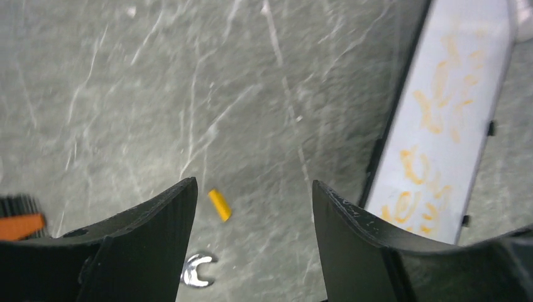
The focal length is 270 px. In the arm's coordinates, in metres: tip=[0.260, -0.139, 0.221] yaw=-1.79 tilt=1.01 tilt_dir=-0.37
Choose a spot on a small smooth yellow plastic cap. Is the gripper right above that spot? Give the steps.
Small smooth yellow plastic cap: pixel (217, 198)
Spot straight below the gripper: (224, 181)
Gap right in the image ≈ -0.009 m
Gap up in the image ≈ -0.021 m
Image right, in the arm's axes = (cos(yaw), sin(yaw)) = (cos(-1.79), sin(-1.79)) = (-0.217, -0.976)
Image up, in the arm's axes = (-sin(yaw), cos(yaw)) = (0.976, -0.217)
Move = gap right × image right + gap up × image up = -0.009 × (-0.217, -0.976) + (-0.021) × (0.976, -0.217) = (-0.019, 0.013) m
Target = tip + move = (0.260, -0.139) + (-0.019, 0.013) = (0.241, -0.126) m
Length of the move = √((-0.019)² + 0.013²) = 0.023 m
Lined up (within 0.02 m)? 0.023 ≥ 0.02, so no
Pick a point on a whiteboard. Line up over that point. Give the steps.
Whiteboard: pixel (418, 194)
Spot straight below the gripper: (224, 181)
Gap right in the image ≈ 0.178 m
Gap up in the image ≈ -0.011 m
Image right, in the arm's axes = (cos(yaw), sin(yaw)) = (cos(-1.79), sin(-1.79)) = (-0.217, -0.976)
Image up, in the arm's axes = (-sin(yaw), cos(yaw)) = (0.976, -0.217)
Move = gap right × image right + gap up × image up = 0.178 × (-0.217, -0.976) + (-0.011) × (0.976, -0.217) = (-0.049, -0.171) m
Target = tip + move = (0.260, -0.139) + (-0.049, -0.171) = (0.211, -0.310) m
Length of the move = √((-0.049)² + (-0.171)²) = 0.178 m
Lined up to begin with (within 0.02 m)? 0.178 ≥ 0.02, so no
